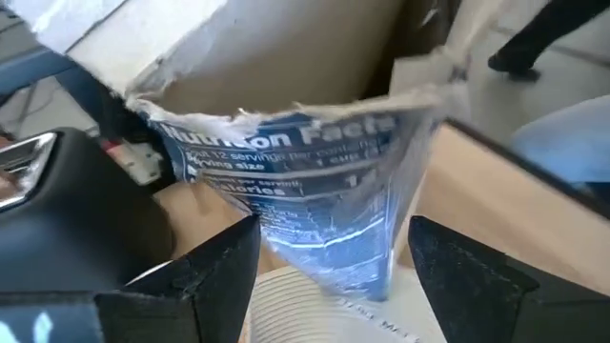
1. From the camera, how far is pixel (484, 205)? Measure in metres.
0.34 metres
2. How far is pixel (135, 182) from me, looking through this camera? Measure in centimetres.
35 centimetres
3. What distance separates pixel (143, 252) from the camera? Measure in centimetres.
31 centimetres
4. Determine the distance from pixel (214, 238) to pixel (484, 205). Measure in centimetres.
34 centimetres
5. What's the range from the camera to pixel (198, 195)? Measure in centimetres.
45 centimetres
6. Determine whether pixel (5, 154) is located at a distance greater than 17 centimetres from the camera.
yes
